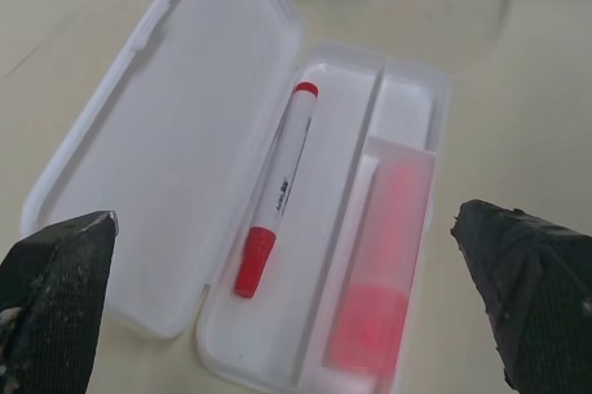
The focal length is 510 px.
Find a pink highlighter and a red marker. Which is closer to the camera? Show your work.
Pink highlighter: pixel (366, 339), depth: about 21.3 cm
Red marker: pixel (270, 207), depth: about 25.2 cm
Comparison: 21.3 < 25.2
Closer: pink highlighter
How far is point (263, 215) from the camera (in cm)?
25.0
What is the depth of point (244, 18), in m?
0.27
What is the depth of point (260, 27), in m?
0.28
